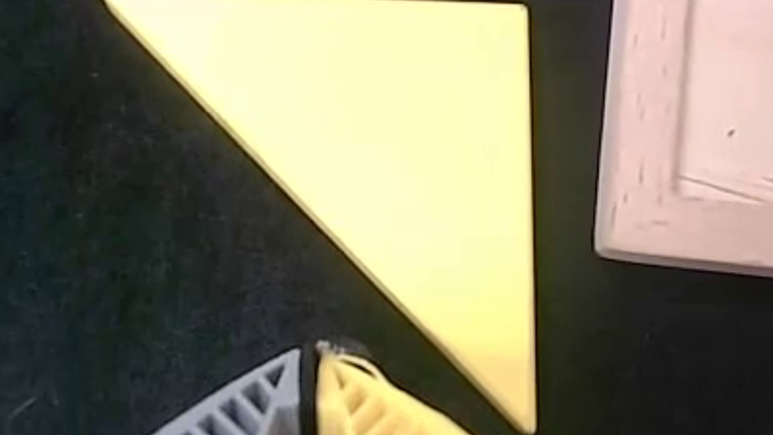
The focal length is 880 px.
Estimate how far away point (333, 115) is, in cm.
14.2
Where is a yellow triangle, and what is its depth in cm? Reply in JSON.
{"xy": [395, 159], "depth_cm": 14.1}
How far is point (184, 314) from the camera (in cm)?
13.8
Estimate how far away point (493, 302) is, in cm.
13.9
